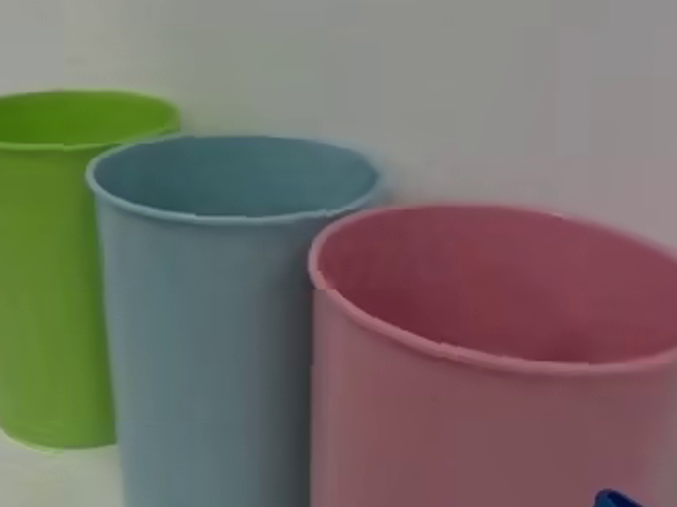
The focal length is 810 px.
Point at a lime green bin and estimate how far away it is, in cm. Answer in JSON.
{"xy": [25, 210], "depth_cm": 49.2}
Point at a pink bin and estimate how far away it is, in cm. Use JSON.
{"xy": [466, 409], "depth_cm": 27.3}
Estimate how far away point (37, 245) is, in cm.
50.3
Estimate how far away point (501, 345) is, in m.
0.41
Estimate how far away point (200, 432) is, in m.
0.43
